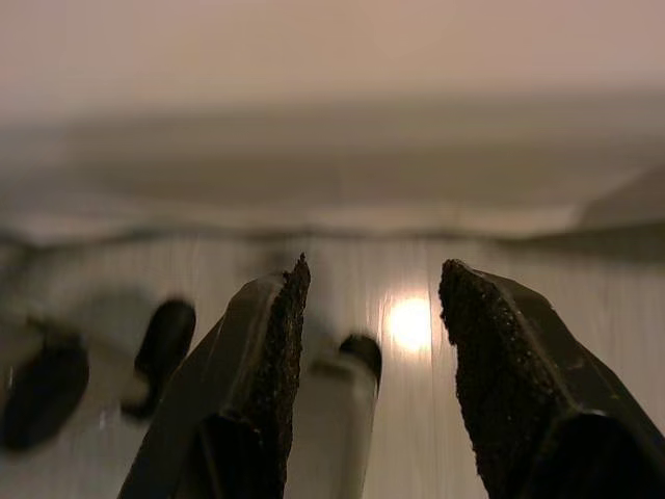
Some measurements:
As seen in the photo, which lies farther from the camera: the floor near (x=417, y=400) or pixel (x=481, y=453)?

floor near (x=417, y=400)

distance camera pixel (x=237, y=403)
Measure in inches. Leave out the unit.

2.4

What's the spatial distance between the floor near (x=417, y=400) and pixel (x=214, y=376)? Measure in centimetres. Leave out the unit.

57.5

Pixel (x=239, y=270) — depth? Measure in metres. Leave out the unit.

0.646

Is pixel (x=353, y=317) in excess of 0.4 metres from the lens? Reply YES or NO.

YES

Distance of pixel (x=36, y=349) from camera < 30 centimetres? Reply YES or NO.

NO

